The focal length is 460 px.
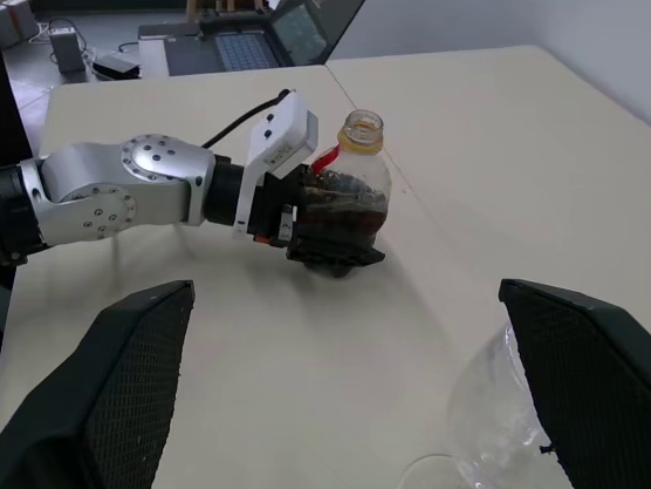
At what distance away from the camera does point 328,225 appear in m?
0.37

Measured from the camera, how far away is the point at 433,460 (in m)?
0.30

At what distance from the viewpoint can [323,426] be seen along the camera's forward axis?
1.024ft

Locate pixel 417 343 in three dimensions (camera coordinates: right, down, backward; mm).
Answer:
(72, 77, -366)

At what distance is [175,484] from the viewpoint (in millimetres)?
274

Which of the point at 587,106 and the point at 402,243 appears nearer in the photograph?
the point at 402,243

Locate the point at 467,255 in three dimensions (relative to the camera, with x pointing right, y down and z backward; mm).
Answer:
(132, 10, -438)

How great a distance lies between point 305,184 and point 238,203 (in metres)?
0.05

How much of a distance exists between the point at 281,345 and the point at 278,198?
0.365 feet

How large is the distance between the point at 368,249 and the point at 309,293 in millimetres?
62

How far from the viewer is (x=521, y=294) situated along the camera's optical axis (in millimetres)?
99

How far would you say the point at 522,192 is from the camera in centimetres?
51.8

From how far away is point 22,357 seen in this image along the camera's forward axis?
1.043 ft

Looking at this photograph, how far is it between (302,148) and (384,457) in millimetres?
209

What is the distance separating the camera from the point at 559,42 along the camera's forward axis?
30.86 inches

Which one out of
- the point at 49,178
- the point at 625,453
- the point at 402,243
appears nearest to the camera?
the point at 625,453

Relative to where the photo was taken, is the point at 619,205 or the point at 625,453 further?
the point at 619,205

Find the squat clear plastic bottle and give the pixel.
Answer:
[357, 191]
